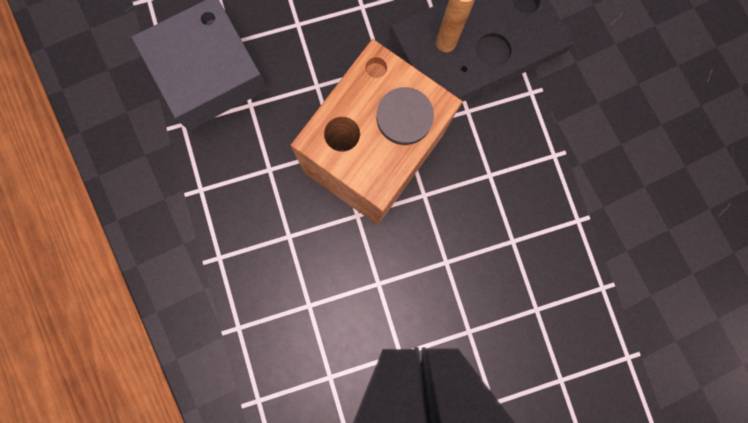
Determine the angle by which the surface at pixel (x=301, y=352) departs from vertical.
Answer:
90 degrees
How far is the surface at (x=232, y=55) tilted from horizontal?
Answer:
0 degrees
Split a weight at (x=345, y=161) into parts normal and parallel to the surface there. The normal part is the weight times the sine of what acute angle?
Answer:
90 degrees
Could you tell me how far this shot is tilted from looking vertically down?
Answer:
8 degrees
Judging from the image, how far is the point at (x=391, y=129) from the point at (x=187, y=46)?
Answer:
6 inches
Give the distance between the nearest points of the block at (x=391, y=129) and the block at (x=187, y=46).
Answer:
2 inches
